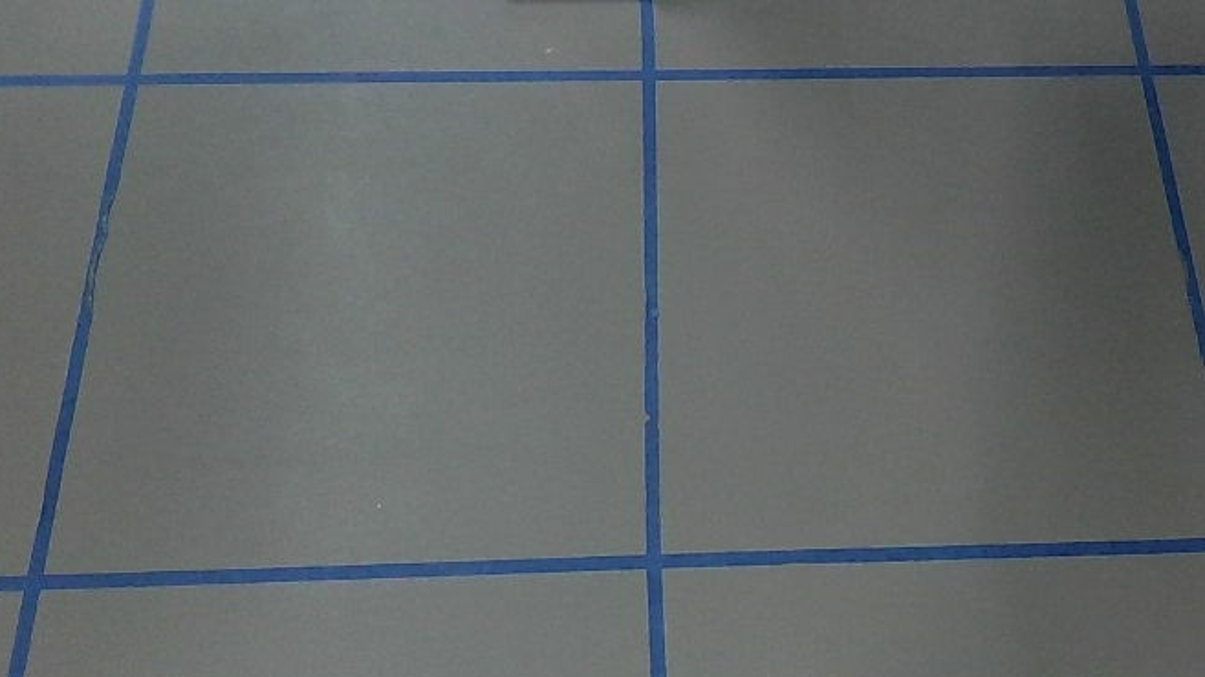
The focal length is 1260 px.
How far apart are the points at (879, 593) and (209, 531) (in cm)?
44.0
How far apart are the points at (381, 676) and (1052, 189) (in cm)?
60.1
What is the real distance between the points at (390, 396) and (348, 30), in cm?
32.9
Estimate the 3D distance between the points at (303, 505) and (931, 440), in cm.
42.8
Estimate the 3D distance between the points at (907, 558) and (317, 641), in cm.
38.5
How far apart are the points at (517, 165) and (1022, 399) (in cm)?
41.4
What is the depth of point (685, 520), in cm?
84.4
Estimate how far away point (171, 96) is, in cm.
96.5
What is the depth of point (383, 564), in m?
0.822
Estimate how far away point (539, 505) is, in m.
0.844
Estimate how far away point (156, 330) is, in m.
0.883
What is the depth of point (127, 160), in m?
0.939
